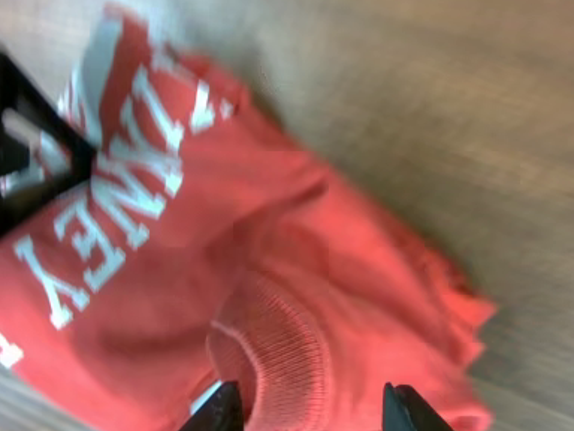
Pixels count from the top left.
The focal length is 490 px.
[INFO] the red garment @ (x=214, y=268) side-to-side offset from the jaws: Left 4.8 cm
[INFO] gripper advance to level with the red garment: 11.0 cm
